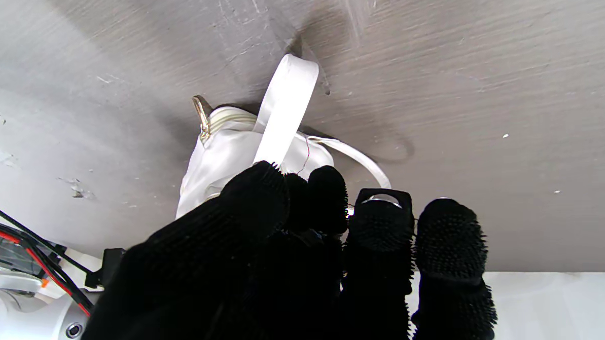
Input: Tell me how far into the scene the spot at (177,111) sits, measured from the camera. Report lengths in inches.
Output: Approximately 11.0in.
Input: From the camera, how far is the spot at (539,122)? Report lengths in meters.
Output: 0.227m from the camera.
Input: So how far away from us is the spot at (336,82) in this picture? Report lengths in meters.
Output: The spot at (336,82) sits about 0.225m away.
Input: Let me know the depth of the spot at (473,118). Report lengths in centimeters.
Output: It's about 23.5cm away.
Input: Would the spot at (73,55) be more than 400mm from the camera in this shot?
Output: No.
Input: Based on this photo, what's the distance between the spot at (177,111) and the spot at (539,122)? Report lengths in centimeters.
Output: Around 32.5cm, point to point.
